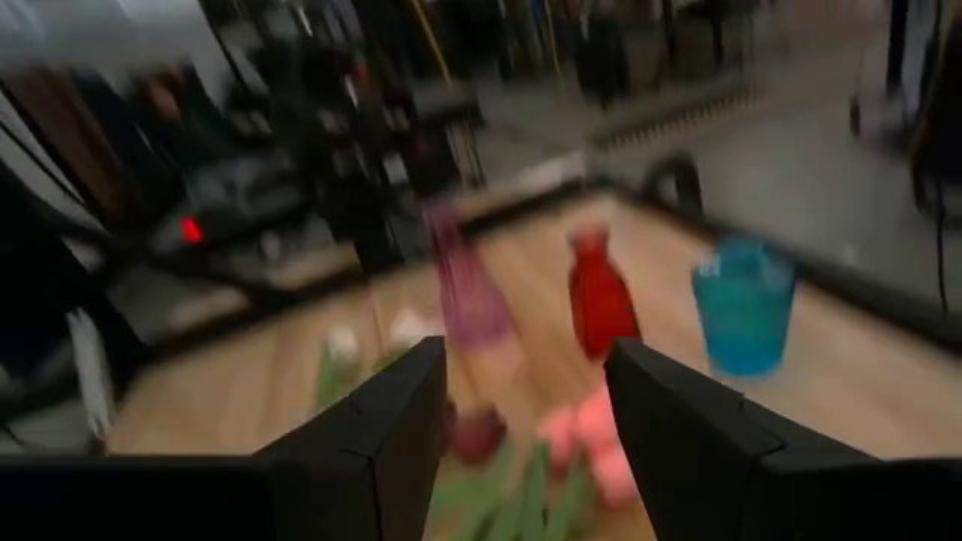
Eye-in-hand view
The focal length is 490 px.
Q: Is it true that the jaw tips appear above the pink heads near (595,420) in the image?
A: yes
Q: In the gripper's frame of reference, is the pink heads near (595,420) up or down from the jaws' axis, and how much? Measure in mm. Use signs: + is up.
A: -160
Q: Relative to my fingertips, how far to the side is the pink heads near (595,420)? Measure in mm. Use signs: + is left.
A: -66
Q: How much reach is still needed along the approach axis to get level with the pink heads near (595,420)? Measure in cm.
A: 18.6
